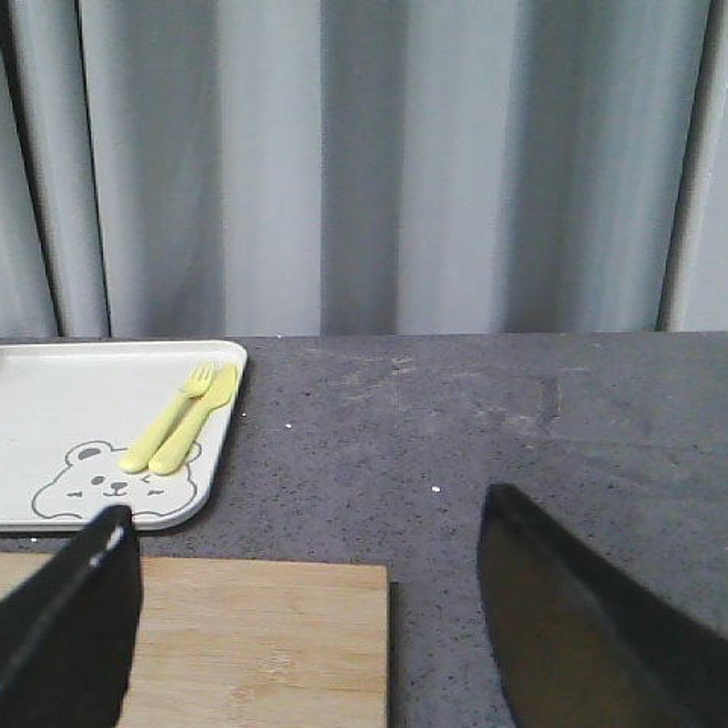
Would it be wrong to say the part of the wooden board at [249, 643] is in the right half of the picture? yes
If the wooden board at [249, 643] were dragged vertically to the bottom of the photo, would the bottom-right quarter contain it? no
